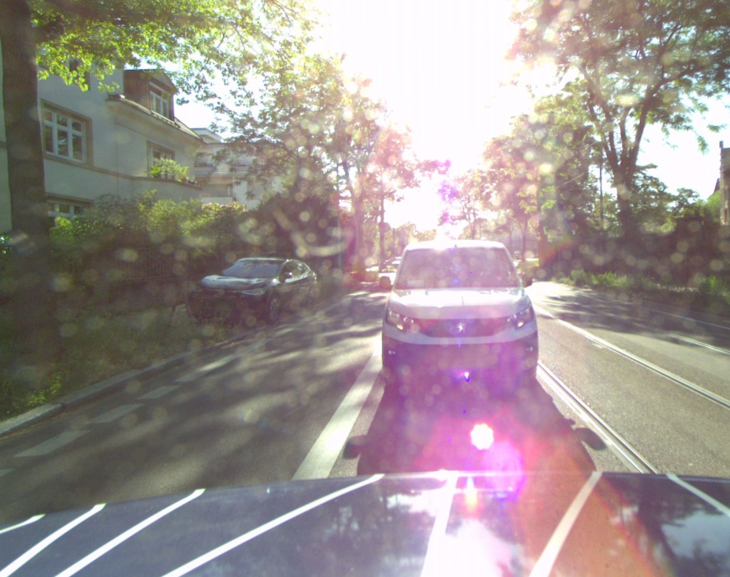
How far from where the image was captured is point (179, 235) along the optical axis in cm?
1662

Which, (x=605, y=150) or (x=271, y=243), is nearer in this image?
(x=605, y=150)

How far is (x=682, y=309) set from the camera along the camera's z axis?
32.7ft

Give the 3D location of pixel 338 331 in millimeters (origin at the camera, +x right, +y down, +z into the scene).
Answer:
(-478, 982, 10202)

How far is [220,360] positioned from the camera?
26.9 feet

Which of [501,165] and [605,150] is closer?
[605,150]

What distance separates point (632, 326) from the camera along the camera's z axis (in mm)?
8749

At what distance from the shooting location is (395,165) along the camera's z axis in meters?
39.1

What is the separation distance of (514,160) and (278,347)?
64.5ft

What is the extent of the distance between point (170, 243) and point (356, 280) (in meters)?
10.0

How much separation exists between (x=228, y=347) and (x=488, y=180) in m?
40.8

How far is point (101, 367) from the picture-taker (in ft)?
22.2

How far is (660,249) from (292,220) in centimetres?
2211

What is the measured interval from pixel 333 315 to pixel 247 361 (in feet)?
17.6

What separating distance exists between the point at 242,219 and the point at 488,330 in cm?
2177

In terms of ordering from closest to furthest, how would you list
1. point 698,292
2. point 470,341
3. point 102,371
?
1. point 470,341
2. point 102,371
3. point 698,292

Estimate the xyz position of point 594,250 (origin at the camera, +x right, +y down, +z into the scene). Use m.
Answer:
(14.81, -2.35, 24.75)

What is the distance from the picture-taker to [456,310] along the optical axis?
455 cm

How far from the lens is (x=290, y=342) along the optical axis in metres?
9.39

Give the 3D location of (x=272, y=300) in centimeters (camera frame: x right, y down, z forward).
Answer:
(-209, 25, 1104)

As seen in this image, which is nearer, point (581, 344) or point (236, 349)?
point (581, 344)

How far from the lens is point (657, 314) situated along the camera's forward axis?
10.1 meters

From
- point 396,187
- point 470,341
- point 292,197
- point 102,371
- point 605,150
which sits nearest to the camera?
point 470,341
